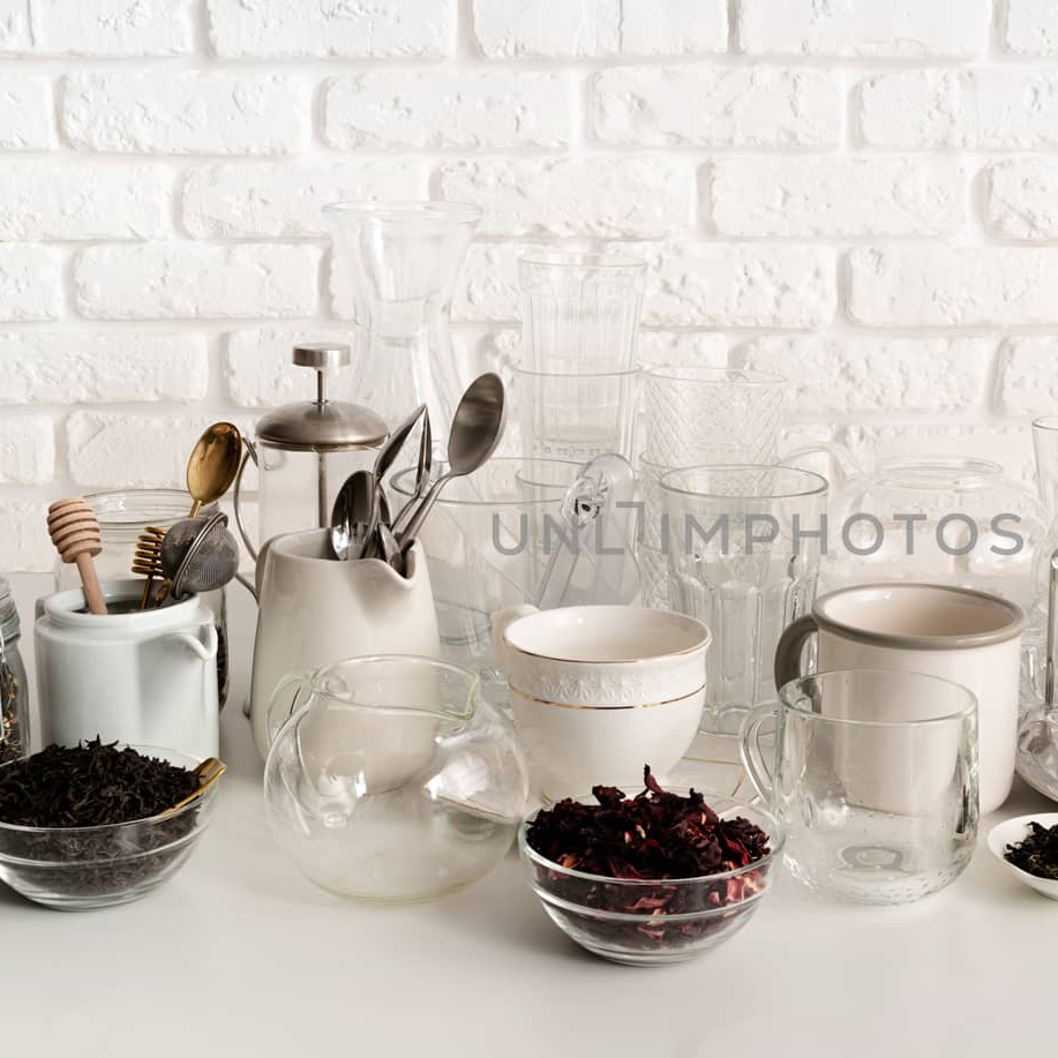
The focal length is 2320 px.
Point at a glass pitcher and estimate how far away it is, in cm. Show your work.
Pixel: (394, 780)
Opposite edges: (274, 735), (519, 824)
Size in the image = √((519 - 274)² + (824 - 735)²) = 261 px
Physical size ≈ 10.4 cm
Distance = focal length × physical size / size in the image = 2320 × 10.4 / 261 = 92.4 cm
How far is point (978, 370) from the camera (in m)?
1.537
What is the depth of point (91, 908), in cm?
91.3
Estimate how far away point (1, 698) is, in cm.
95.2
